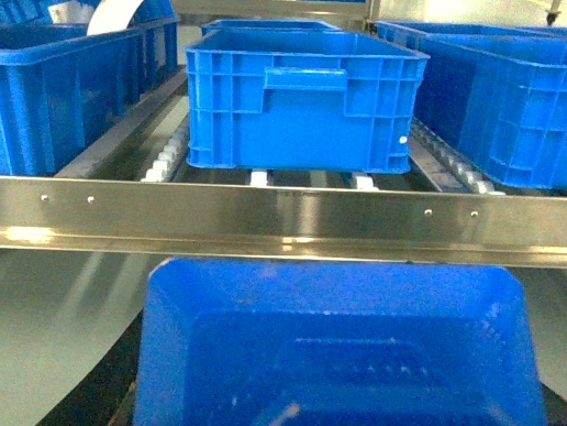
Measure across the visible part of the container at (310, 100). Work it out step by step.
Real size ≈ 29.3 cm
Endpoints: (190, 97), (412, 103)
Size in the image = √((412 - 190)² + (103 - 97)²) = 222 px
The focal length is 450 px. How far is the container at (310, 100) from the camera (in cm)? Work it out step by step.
Depth = focal length · real size / size in the image = 450 · 29.3 / 222 = 59.4 cm
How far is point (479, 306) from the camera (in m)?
0.080
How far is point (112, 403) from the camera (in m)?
0.075
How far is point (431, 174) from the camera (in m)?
0.588
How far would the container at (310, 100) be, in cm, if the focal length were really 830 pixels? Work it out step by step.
Depth = focal length · real size / size in the image = 830 · 29.3 / 222 = 109.5 cm
